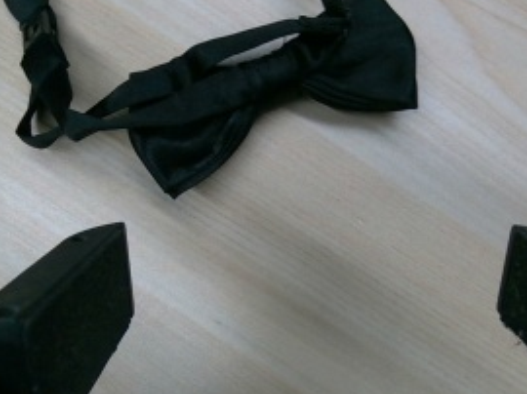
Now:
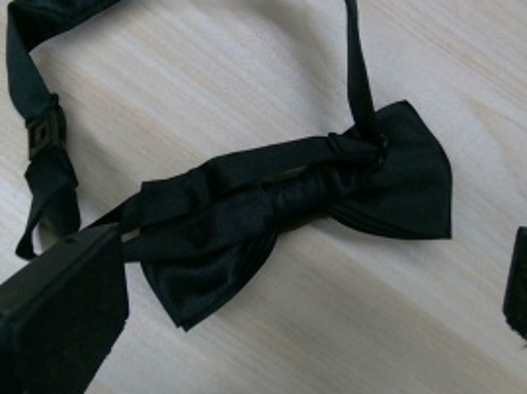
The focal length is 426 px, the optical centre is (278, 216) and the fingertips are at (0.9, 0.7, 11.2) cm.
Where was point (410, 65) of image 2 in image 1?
out of view
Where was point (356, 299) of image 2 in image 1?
[332, 175]
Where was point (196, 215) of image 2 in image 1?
[178, 94]
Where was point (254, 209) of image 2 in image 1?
[232, 85]
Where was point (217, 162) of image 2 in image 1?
[196, 50]
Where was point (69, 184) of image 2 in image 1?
[61, 64]
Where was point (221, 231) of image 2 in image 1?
[202, 104]
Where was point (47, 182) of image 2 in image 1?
[42, 65]
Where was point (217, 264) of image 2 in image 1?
[201, 136]
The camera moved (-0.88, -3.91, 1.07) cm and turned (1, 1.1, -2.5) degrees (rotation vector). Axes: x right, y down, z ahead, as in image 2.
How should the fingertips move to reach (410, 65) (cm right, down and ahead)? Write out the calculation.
Same point in image 1: out of view, so can't triangulate
Estimated depth ≈ 14.9 cm
Right of the camera = (x - centre x) × depth / focal length = (410 - 278) × 14.9 / 426 = 4.6 cm
Down from the camera = (y - centre y) × depth / focal length = (65 - 216) × 14.9 / 426 = -5.3 cm
From the fingertips = (right, down, depth) - fingertips = (4.6, -5.3, 14.9) - (0.9, 0.7, 11.2) = (3.7, -6.0, 3.7) cm
Would closing now pinch that exact spot? no
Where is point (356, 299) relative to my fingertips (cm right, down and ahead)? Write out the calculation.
Same point in image 1: (332, 175)
Lens distortion: small
Corrected for the turn = (332, 175) rotated by (-1, -1.1, 2.5) degrees = (325, 185)
Parallax in y = 185 - 299 = -114 px
Pixels from centre = 185 - 216 = -31 px
Depth = (focal length × move down - pixels from centre × move ahead) / parallax = (426 × (-3.91) - (-31) × 1.07) / (-114) = (-1665.66 - (-33.17)) / (-114) = -1632.49 / (-114) = 14.3 cm
Right of the camera = (x - centre x) × depth / focal length = (356 - 278) × 14.3 / 426 = 2.6 cm
Down from the camera = (y - centre y) × depth / focal length = (299 - 216) × 14.3 / 426 = 2.8 cm
From the fingertips = (right, down, depth) - fingertips = (2.6, 2.8, 14.3) - (0.9, 0.7, 11.2) = (1.7, 2.1, 3.1) cm
Would closing now pinch that exact spot? no
